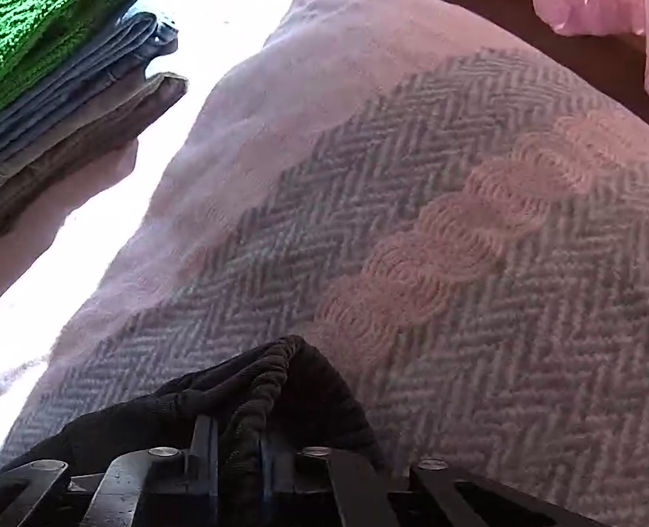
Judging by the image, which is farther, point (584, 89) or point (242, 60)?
point (242, 60)

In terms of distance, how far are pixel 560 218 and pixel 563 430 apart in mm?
81

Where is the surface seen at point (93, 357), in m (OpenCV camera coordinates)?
(-0.125, 0.051, 0.267)

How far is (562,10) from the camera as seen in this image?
2.697ft

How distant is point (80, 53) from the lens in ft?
1.126

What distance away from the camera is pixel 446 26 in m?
0.285

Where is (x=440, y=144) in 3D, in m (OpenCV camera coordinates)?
(0.052, -0.053, 0.229)

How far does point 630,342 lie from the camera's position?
6.37 inches

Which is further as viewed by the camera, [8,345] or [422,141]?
[8,345]

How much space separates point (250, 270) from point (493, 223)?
0.110 m

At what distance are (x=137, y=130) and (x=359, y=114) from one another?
0.199 m

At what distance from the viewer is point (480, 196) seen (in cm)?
21.1

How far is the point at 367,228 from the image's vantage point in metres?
0.223

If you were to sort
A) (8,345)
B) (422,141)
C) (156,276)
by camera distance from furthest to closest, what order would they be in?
(8,345), (156,276), (422,141)

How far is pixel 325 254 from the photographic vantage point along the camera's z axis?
0.226 metres

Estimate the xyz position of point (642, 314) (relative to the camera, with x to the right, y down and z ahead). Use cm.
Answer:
(11.4, 1.6, 16.4)

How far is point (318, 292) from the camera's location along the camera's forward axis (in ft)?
0.726

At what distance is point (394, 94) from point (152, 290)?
0.533 feet

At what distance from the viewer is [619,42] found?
842 mm

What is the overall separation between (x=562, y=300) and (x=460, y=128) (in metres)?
0.091

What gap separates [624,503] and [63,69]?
0.420 meters

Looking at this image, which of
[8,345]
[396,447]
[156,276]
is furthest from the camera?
[8,345]

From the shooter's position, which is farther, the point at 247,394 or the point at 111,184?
the point at 111,184
